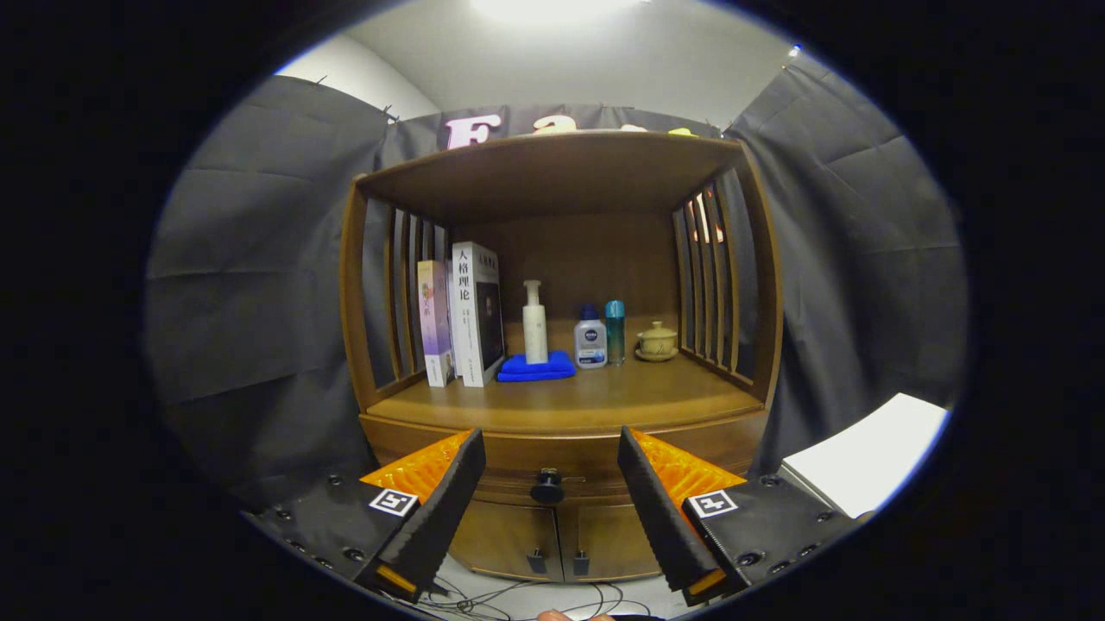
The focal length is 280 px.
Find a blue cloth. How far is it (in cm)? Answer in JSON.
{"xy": [554, 369], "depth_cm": 47.4}
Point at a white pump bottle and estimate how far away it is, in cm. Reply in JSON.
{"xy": [535, 335], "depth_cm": 52.5}
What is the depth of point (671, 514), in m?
0.061
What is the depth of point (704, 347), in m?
0.478
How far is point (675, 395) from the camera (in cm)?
35.5
